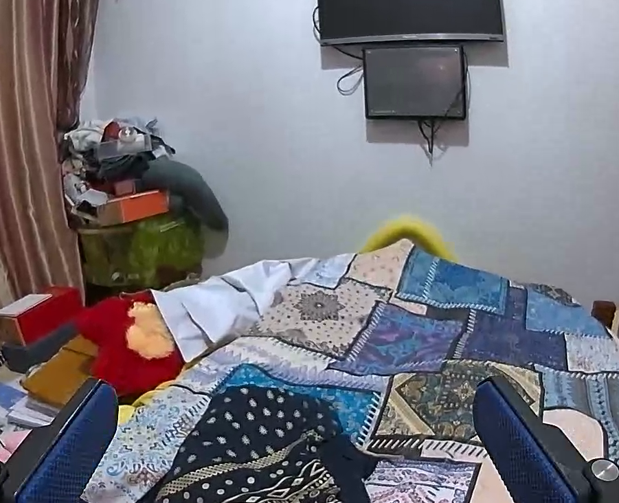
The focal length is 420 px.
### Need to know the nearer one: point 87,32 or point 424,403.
point 424,403

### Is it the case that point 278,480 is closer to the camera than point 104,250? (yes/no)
yes

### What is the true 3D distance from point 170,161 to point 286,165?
53 cm

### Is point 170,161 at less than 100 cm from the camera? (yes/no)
no

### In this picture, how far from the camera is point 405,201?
174 cm

